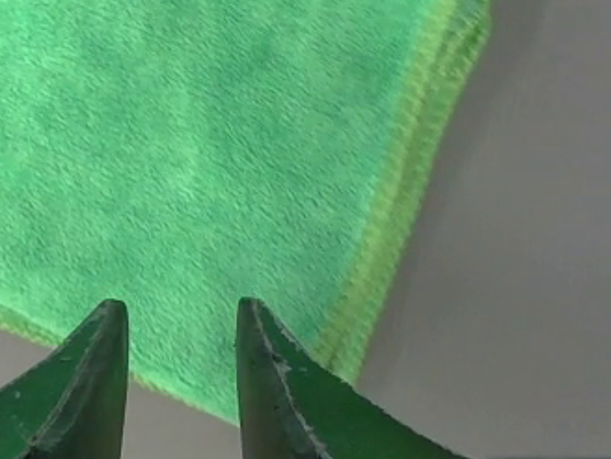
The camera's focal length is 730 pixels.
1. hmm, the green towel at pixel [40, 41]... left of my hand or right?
The answer is left.
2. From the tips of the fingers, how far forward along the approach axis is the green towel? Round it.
Something like 9 cm.
